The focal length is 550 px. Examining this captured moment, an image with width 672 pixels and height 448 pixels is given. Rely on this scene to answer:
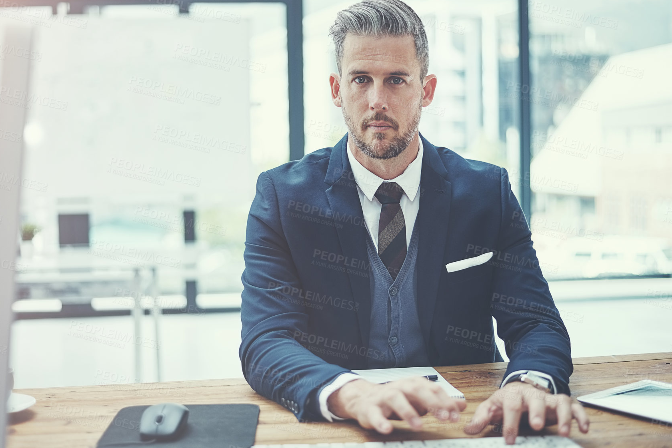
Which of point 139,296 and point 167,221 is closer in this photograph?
point 139,296

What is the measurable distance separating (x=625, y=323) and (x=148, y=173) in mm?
3544

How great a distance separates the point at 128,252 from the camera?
3818 mm

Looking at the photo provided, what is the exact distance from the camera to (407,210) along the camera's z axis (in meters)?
1.29

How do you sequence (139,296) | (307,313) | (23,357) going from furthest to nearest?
(23,357), (139,296), (307,313)

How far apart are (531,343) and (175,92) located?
3.12 metres

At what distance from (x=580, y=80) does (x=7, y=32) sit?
179 inches

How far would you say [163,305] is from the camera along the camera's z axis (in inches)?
164

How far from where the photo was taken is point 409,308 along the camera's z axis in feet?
4.03

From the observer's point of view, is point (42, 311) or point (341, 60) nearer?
point (341, 60)

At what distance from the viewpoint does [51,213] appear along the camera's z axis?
393cm

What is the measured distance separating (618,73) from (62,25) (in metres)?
4.11

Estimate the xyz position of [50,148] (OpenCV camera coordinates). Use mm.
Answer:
(-1858, -492, 3568)

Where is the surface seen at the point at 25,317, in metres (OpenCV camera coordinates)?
(-2.28, 0.68, 4.03)

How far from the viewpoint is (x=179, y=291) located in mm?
4131

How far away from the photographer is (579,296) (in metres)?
4.49

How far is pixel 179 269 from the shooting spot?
11.6ft

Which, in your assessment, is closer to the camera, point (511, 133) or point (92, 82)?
point (92, 82)

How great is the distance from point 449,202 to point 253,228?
1.49 feet

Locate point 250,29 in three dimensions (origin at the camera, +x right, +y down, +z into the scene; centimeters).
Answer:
(-56, -128, 360)

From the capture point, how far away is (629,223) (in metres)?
4.50

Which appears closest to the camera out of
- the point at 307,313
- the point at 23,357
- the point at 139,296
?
the point at 307,313

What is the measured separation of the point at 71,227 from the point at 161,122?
110 centimetres
